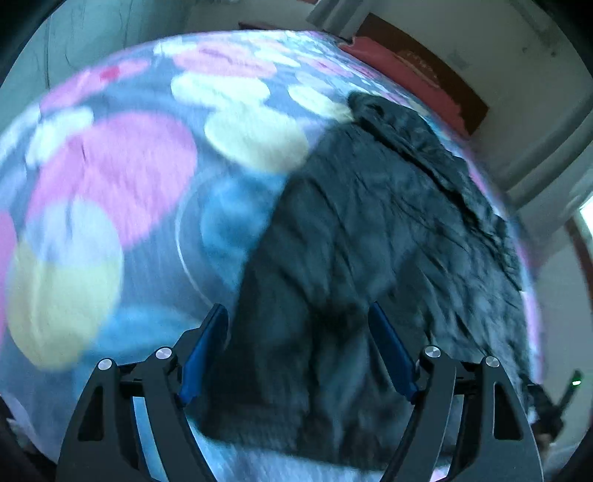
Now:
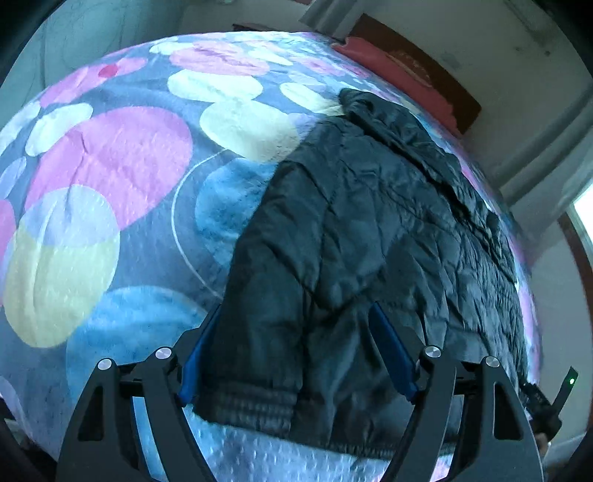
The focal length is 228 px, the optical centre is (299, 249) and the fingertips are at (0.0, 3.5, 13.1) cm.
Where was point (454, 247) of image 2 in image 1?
[463, 258]
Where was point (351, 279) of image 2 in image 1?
[361, 298]
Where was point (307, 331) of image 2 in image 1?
[316, 352]
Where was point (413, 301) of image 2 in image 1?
[421, 319]
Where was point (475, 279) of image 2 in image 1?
[483, 290]
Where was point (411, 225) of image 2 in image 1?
[422, 237]
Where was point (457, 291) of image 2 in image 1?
[465, 305]
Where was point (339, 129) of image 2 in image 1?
[350, 137]
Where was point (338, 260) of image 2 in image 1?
[348, 279]
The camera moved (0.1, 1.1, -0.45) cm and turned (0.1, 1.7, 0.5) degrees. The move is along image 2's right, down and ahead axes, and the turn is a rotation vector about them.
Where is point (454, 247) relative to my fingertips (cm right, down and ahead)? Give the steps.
Match in image 1: (463, 258)
Lens distortion: too large to triangulate
Estimated depth ≈ 21.5 cm
Right of the camera ≈ 17.5 cm
Down from the camera ≈ -0.2 cm
Offset = (right, down, depth) − fingertips = (17.5, -0.2, 21.5) − (0.0, 3.5, 13.1) = (17.5, -3.7, 8.4) cm
Would closing now pinch that exact spot? no
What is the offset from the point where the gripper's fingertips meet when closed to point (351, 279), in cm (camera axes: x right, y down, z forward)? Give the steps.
Match in image 1: (361, 298)
Lens distortion: small
With the camera's turn undone = (361, 298) rotated by (-0.1, -1.7, -0.5) degrees = (354, 298)
Shift in y = 298 − 279 = 19 px
Pixels from centre = 298 − 249 = 49 px
Depth = (focal length × move down − pixels from centre × move ahead) ÷ shift = (228 × 1.1 − 49 × (-0.45)) ÷ 19 = (250.8 − (-22.05)) ÷ 19 = 272.85 ÷ 19 = 14.4 cm
Right of the camera = (x − centre x) × depth ÷ focal length = (351 − 299) × 14.4 ÷ 228 = 3.3 cm
Down from the camera = (y − centre y) × depth ÷ focal length = (279 − 249) × 14.4 ÷ 228 = 1.9 cm
Offset = (right, down, depth) − fingertips = (3.3, 1.9, 14.4) − (0.0, 3.5, 13.1) = (3.3, -1.6, 1.3) cm
Would closing now pinch that exact spot? no
